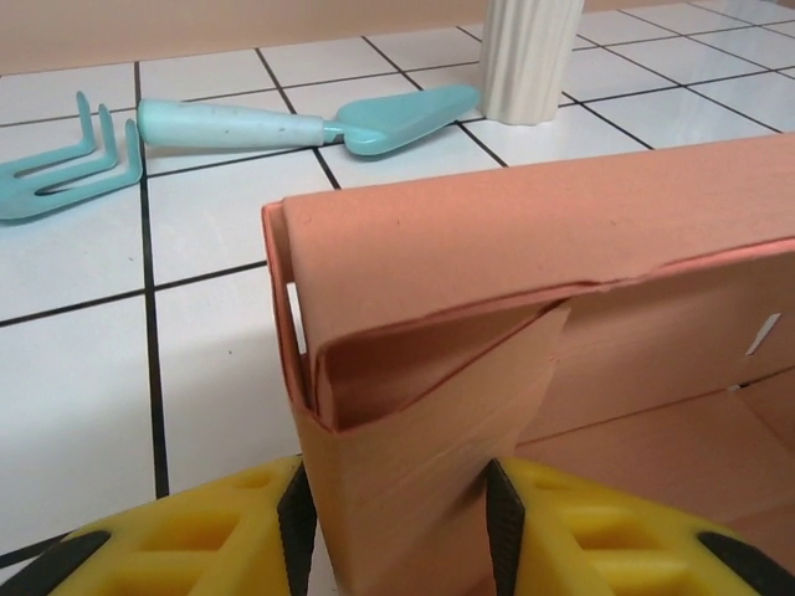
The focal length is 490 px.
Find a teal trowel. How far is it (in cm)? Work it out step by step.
Position in the image: (379, 124)
Opposite edges: (141, 133), (456, 118)
Apparent size = sqrt((456 - 141)**2 + (133 - 118)**2) = 315 px
Real size ~ 18.0 cm
Depth = focal length * real size / apparent size = 490 * 18.0 / 315 = 28.0 cm
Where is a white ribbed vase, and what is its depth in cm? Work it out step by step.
Position in the image: (528, 34)
Opposite edges: (483, 51), (566, 65)
Apparent size = sqrt((566 - 483)**2 + (65 - 51)**2) = 84 px
Real size ~ 5.3 cm
Depth = focal length * real size / apparent size = 490 * 5.3 / 84 = 30.9 cm
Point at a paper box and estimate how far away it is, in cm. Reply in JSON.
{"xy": [481, 297], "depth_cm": 6.1}
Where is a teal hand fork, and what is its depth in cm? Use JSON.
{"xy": [31, 193], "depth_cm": 25.3}
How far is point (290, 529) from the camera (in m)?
0.076
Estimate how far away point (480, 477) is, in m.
0.092
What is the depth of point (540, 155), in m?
0.299
